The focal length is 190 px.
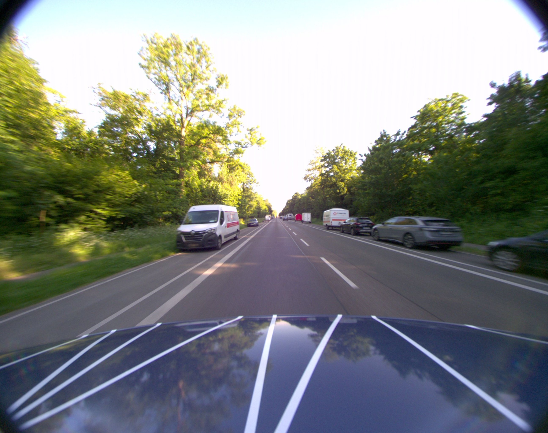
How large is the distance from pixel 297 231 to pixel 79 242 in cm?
1606

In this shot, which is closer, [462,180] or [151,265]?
[151,265]

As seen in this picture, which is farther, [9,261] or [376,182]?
[376,182]

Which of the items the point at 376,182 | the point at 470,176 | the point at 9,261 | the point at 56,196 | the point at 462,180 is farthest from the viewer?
the point at 376,182

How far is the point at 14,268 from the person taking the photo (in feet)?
21.6

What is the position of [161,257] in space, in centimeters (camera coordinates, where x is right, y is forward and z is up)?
(-495, 841, -169)

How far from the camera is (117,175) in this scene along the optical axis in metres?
12.5

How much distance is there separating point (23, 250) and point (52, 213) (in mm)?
2701

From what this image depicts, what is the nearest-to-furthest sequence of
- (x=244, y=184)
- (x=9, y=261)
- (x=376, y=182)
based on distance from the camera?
1. (x=9, y=261)
2. (x=376, y=182)
3. (x=244, y=184)

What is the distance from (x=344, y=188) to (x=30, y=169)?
149 ft

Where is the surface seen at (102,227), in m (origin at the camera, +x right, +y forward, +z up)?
(-10.36, 11.54, -0.52)

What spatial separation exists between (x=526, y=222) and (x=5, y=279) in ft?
75.4

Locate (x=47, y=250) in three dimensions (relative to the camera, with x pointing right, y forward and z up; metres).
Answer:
(-10.04, 8.49, -1.42)

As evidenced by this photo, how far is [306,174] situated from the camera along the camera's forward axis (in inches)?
2085

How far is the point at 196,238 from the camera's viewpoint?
879 cm

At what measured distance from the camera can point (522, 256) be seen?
193 inches

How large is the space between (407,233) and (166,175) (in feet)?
75.4

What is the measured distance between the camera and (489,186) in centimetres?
1257

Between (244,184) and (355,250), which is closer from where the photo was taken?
(355,250)

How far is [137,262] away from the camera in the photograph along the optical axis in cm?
727

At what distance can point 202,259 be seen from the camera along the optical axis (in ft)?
26.5

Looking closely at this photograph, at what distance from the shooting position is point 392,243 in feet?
37.8

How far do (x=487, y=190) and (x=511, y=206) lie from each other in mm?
3006
